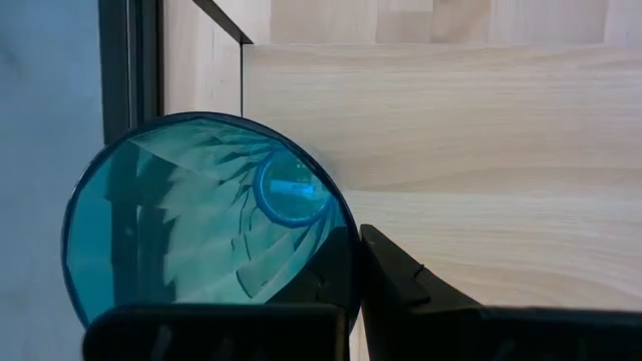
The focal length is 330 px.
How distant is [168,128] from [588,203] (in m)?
0.287

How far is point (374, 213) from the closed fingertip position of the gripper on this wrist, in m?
0.149

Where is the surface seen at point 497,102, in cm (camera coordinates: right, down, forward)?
(12.9, -6.0, 24.0)

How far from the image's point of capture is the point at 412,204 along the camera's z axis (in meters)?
0.253

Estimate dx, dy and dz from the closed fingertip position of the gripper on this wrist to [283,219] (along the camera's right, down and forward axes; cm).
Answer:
(-2.8, -0.4, 3.4)

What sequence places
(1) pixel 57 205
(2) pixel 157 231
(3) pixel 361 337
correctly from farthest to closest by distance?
1. (1) pixel 57 205
2. (3) pixel 361 337
3. (2) pixel 157 231

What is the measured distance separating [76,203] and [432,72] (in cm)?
23.0

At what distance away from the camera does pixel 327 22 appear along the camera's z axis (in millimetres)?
283

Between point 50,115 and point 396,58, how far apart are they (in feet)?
4.870

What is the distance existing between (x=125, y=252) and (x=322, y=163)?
0.158 meters

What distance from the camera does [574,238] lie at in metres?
0.245

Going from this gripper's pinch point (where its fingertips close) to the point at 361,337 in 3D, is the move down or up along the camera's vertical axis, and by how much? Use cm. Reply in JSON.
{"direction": "down", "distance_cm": 12.5}

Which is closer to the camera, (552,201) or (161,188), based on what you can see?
(161,188)

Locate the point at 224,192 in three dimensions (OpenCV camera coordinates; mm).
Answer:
(-43, 3, 139)

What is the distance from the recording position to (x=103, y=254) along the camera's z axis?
4.68 inches

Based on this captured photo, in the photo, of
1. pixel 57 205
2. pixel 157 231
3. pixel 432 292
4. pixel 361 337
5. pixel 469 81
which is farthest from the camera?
pixel 57 205

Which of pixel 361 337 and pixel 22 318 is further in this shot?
pixel 22 318

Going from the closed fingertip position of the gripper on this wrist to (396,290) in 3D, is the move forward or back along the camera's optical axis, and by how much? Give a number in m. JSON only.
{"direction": "back", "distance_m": 0.047}

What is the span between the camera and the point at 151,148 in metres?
0.123

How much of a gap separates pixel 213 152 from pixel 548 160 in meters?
0.239

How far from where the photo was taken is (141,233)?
0.413 feet

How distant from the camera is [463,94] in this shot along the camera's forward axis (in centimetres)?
24.1

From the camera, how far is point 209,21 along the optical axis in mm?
290

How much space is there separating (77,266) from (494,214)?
0.256m

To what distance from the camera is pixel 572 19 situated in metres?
0.270

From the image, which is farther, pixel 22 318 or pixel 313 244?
pixel 22 318

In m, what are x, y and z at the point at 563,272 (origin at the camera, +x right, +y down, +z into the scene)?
(0.185, 0.068, 0.248)
